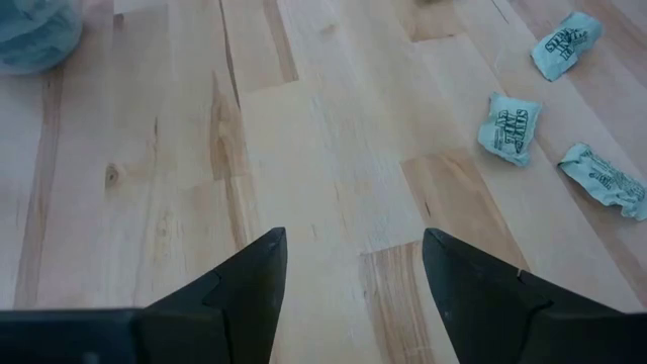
For the small pale green paper sachet near (614, 188), what's the left/right correction for the gripper in m? -> Approximately 0.147m to the right.
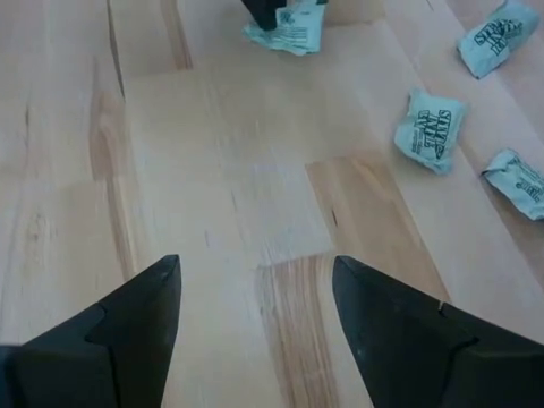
For the small pale green paper sachet near (537, 197), what's the left/right correction for the gripper in m? -> Approximately 0.143m to the right.
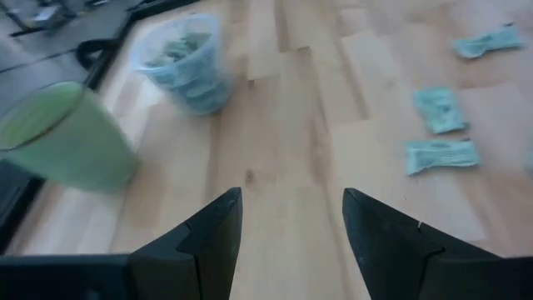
For the small pale green paper sachet near (437, 152), what's the left/right correction for the gripper in m? -> Approximately 0.130m to the right.
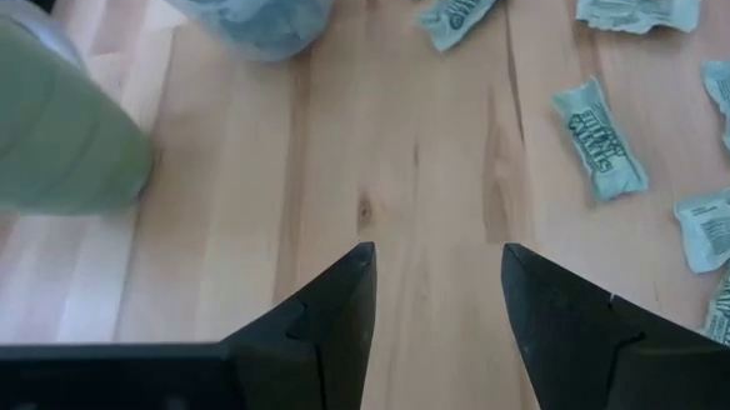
For the green mug, what's the left/right correction for the gripper in m? -> Approximately 0.170m to the left.
